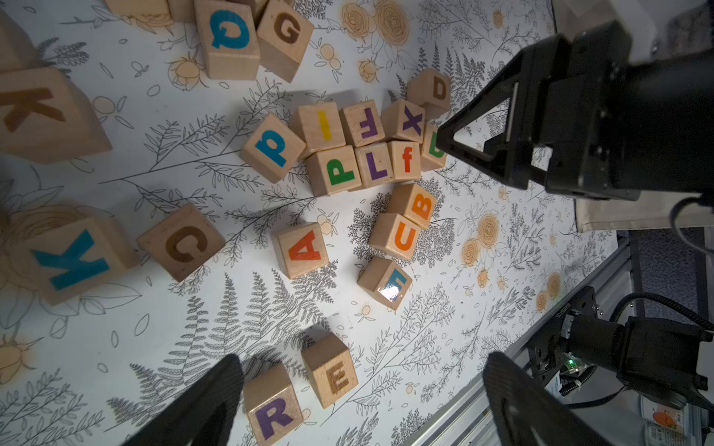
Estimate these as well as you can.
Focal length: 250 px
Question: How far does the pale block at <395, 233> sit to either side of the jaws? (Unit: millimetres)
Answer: 29 right

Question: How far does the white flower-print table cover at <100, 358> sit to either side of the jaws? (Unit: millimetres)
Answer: 148 left

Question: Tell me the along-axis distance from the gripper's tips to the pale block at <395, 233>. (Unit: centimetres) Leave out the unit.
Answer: 11.8

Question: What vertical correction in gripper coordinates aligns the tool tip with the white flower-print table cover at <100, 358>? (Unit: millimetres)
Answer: 41 down

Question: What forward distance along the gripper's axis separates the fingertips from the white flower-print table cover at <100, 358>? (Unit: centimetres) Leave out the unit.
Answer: 3.2

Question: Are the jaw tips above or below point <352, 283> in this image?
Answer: below

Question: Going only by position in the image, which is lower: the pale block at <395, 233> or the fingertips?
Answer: the fingertips

